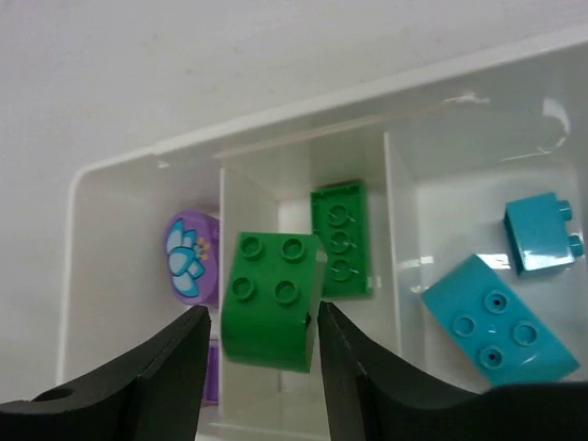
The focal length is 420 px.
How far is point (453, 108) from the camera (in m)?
0.16
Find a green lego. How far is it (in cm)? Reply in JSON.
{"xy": [267, 298], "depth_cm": 14.8}
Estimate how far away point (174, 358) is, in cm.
10.2
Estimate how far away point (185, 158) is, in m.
0.21
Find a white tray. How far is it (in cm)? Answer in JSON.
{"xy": [82, 320], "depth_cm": 23.3}
